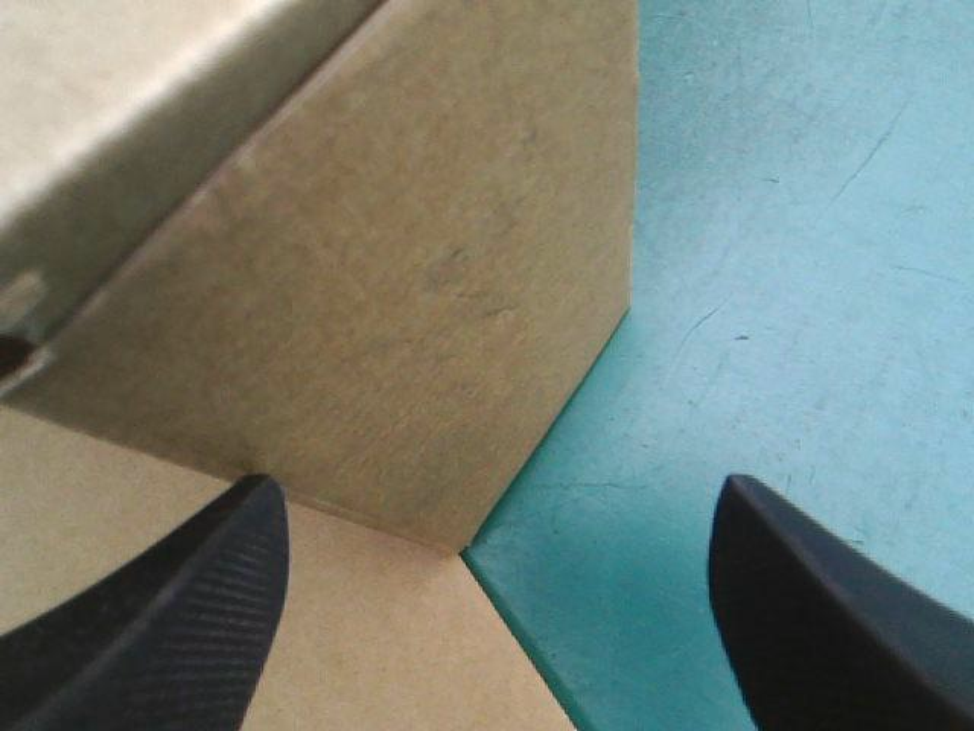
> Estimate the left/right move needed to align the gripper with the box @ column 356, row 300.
Left by 21 mm.
